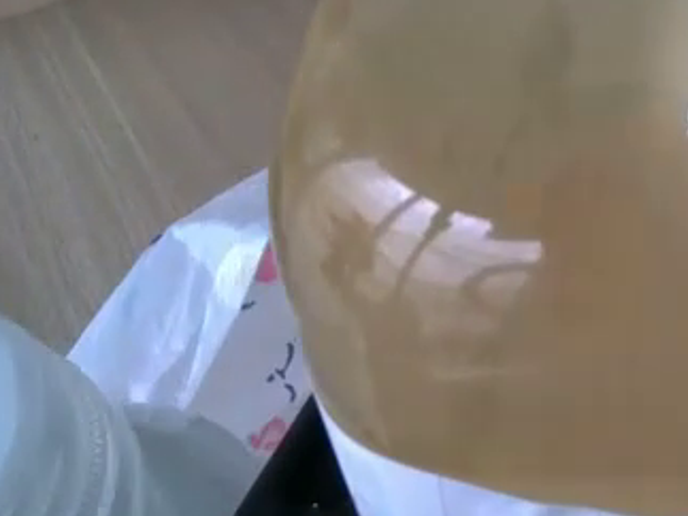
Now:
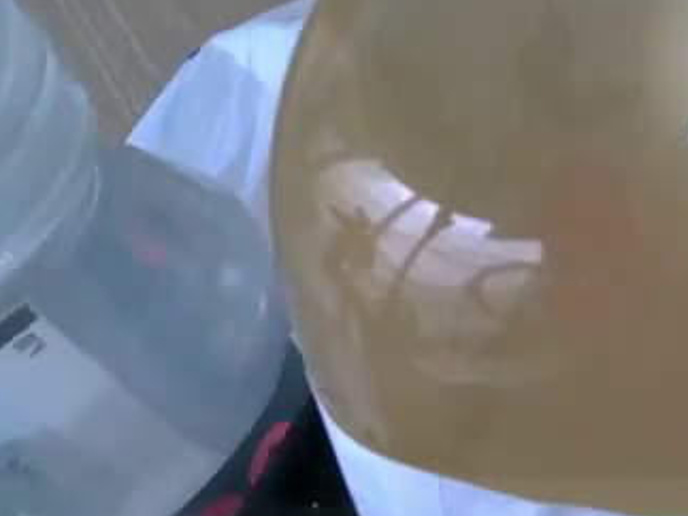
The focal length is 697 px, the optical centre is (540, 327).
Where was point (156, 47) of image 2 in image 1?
[154, 141]
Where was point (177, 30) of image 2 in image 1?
[175, 123]
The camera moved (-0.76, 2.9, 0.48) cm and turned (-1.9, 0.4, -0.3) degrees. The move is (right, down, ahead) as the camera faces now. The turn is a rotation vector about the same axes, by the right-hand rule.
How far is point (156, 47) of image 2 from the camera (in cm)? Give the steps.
Match in image 1: (154, 141)
Lens distortion: small
Without the rotation = (154, 141) rotated by (1.9, -0.4, 0.3) degrees = (145, 113)
Disparity in y = 113 − 47 = 66 px
Pixels from centre = 113 − 327 = -214 px
Depth = (focal length × move down − pixels from centre × move ahead) ÷ disparity = (697 × 2.9 − (-214) × 0.48) ÷ 66 = (2021.3 − (-102.72)) ÷ 66 = 2124.02 ÷ 66 = 32.2 cm
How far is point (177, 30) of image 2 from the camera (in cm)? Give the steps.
Match in image 1: (175, 123)
Lens distortion: small
Without the rotation = (175, 123) rotated by (1.9, -0.4, 0.3) degrees = (166, 95)
Disparity in y = 95 − 30 = 65 px
Pixels from centre = 95 − 327 = -232 px
Depth = (focal length × move down − pixels from centre × move ahead) ÷ disparity = (697 × 2.9 − (-232) × 0.48) ÷ 65 = (2021.3 − (-111.36)) ÷ 65 = 2132.66 ÷ 65 = 32.8 cm
